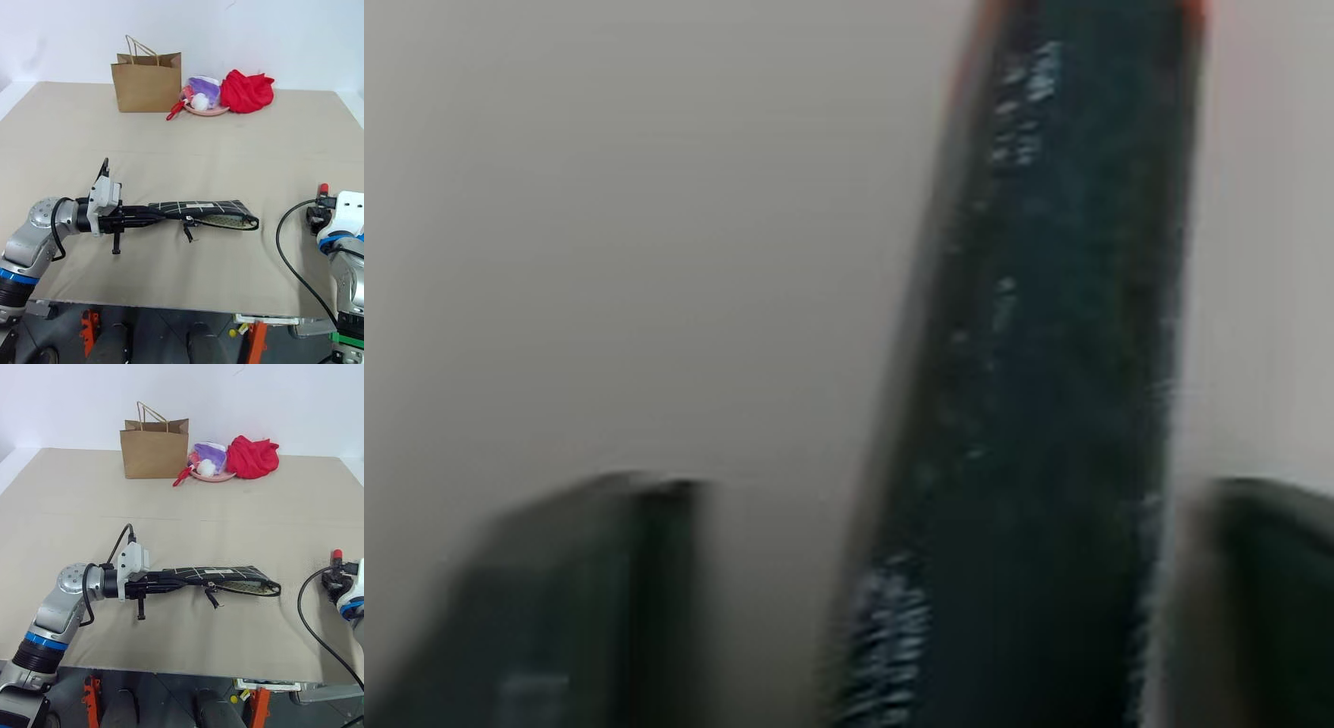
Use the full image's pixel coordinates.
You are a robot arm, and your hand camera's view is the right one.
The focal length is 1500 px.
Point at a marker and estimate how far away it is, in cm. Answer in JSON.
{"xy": [1009, 567], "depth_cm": 8.4}
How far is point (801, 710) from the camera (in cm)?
9.5
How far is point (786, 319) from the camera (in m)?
0.109
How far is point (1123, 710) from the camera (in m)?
0.084
